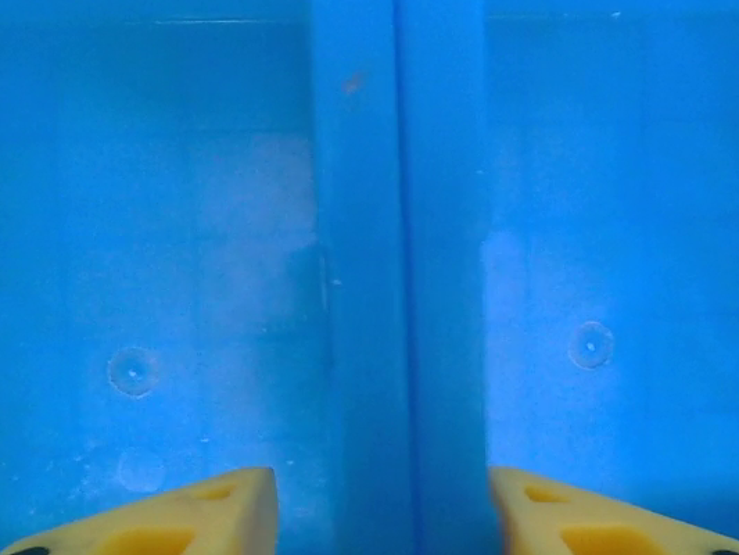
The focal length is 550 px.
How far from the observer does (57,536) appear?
6.5cm

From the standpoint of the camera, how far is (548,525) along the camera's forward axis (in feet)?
0.22

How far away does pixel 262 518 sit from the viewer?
0.08 meters

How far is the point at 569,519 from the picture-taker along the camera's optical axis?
6.9 cm

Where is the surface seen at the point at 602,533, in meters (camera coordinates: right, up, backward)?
(0.030, -0.033, -0.068)

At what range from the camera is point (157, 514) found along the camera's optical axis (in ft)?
0.23

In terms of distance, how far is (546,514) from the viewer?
0.229 feet

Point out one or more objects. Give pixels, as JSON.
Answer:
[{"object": "divider wall", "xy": [363, 236]}]

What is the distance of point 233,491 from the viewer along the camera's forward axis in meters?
0.08

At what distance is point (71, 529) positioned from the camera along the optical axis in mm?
67
